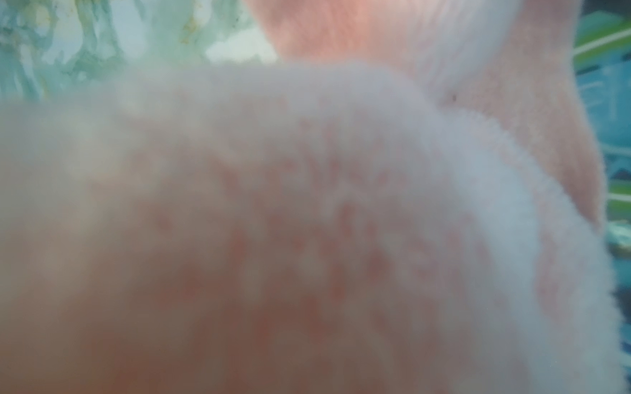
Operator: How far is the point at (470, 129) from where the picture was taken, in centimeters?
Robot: 7.3
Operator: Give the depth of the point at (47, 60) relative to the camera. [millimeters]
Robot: 205
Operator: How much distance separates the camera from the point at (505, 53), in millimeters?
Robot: 71
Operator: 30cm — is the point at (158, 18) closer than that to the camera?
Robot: yep
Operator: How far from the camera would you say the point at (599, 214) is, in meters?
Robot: 0.070
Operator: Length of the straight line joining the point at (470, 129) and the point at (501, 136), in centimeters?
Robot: 1.0
